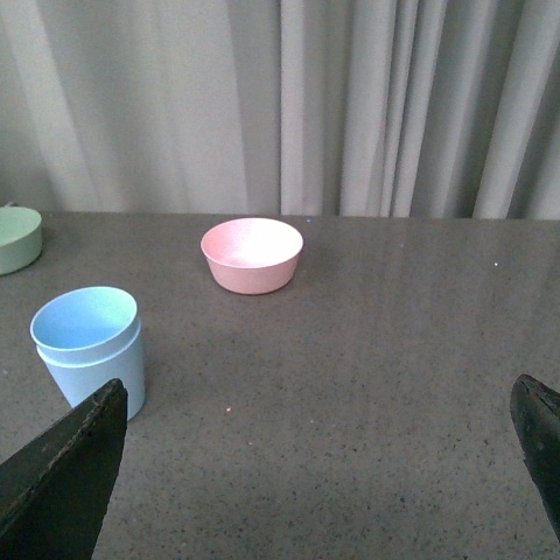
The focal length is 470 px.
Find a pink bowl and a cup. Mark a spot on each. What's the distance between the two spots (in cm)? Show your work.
Pink bowl: at (251, 253), depth ≈ 60.4 cm
Cup: at (85, 333), depth ≈ 38.7 cm
Difference across the image ≈ 14.9 cm
Depth difference = 60.4 − 38.7 = 21.7 cm
Total distance = √(difference across the image² + depth difference²) = √(14.9² + 21.7²) = 26.3 cm
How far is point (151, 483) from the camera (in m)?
0.34
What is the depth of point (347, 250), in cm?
63.4
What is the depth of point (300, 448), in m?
0.36
